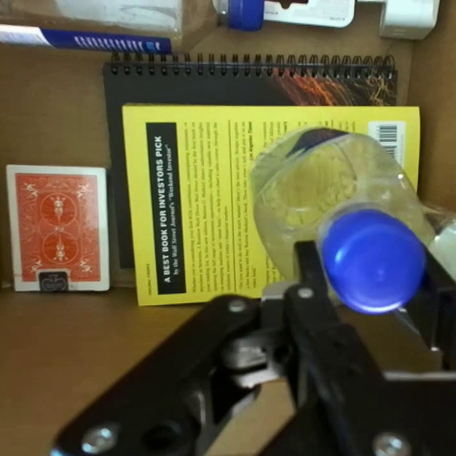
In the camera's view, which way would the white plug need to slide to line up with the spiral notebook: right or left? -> left
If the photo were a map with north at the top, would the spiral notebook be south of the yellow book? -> no
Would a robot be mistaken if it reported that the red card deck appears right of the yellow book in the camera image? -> yes
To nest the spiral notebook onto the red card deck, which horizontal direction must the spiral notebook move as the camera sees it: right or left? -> left
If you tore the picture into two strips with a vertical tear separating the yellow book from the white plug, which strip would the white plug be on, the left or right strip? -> right
